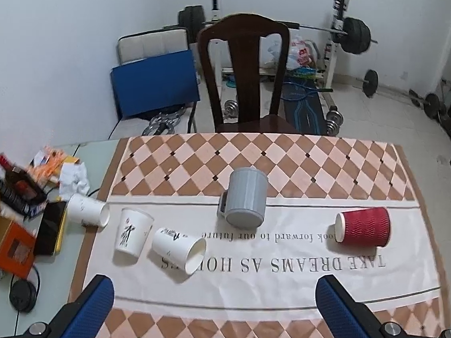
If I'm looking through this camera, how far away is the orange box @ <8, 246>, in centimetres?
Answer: 39.9 centimetres.
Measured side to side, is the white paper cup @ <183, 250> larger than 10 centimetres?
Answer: No.
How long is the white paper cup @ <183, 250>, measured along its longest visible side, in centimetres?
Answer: 10.3 centimetres.
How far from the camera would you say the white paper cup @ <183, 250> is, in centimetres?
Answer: 41.0 centimetres.
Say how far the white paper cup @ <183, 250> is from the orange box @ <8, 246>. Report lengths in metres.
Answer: 0.408 metres.
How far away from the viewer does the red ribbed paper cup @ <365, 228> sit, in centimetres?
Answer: 40.2 centimetres.
